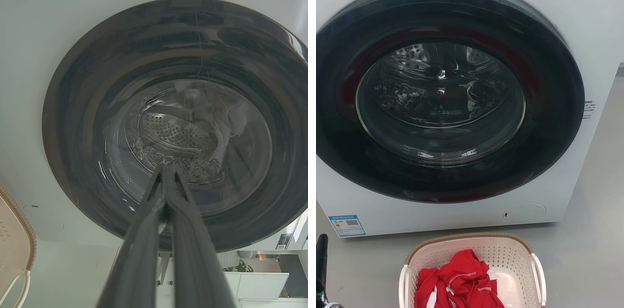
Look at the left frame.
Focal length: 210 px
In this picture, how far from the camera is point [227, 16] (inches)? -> 10.3
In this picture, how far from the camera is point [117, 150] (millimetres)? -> 417
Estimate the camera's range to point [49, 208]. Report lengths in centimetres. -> 56.0
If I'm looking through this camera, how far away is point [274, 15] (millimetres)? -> 268
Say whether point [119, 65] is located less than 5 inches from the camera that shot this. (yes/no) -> no
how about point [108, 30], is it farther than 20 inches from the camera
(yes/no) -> no
